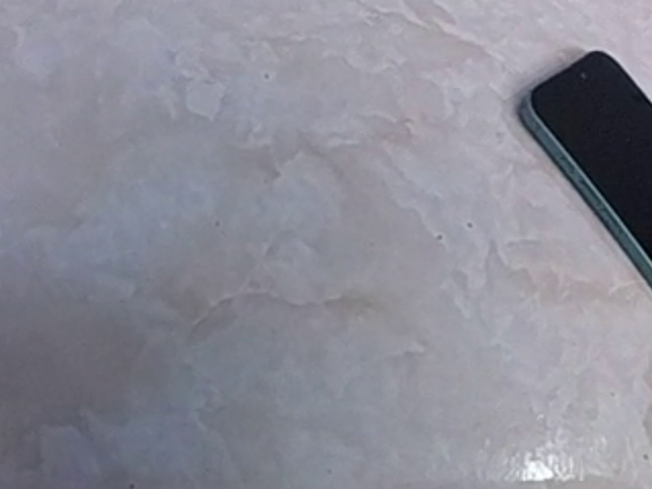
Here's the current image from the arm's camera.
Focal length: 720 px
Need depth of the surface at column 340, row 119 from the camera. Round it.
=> 26 cm
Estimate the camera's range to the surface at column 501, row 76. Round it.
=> 30 cm
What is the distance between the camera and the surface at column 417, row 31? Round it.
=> 30 cm
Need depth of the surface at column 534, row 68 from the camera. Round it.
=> 31 cm
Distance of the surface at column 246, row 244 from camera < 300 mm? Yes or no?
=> yes
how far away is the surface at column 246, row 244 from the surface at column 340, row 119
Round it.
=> 6 cm
